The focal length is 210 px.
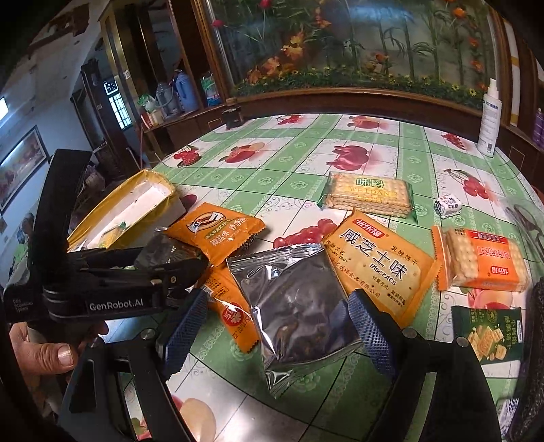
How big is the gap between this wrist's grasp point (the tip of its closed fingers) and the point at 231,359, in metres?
0.064

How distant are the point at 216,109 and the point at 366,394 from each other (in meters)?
1.600

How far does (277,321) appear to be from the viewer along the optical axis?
112mm

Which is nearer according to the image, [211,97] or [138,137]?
[211,97]

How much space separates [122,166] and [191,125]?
2.582 m

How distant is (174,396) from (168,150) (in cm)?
228.2

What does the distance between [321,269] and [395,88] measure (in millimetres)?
1162

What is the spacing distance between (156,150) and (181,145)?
1.986 feet

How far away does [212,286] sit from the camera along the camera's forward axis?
0.153 metres

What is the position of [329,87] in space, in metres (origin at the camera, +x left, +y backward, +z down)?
(-0.290, -0.932, -0.820)

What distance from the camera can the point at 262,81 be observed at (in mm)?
1067

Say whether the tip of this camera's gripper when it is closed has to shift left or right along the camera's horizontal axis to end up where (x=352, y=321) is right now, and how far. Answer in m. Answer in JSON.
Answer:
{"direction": "right", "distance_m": 0.040}

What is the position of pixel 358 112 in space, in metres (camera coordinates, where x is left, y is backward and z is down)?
(-0.438, -0.932, -0.657)

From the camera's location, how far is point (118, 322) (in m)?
0.166

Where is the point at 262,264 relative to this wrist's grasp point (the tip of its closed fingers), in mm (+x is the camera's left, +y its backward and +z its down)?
(11, -5, -17)

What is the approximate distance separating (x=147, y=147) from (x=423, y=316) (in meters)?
2.571

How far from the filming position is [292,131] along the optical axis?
41.9cm

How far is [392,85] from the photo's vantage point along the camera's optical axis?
2.499 ft

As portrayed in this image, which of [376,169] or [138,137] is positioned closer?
[376,169]

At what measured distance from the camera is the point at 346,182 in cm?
21.6

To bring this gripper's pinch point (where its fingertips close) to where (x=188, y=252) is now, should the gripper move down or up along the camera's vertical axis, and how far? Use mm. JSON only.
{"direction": "up", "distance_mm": 20}

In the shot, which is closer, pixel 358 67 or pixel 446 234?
pixel 446 234

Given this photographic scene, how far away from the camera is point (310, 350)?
105 mm

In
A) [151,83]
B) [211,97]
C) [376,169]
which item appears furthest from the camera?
[151,83]

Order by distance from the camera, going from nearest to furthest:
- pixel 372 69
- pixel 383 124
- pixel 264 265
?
pixel 264 265, pixel 383 124, pixel 372 69

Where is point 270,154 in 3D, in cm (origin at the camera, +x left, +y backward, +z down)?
(1.3, -34.9, -14.0)

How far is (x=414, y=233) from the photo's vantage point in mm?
173
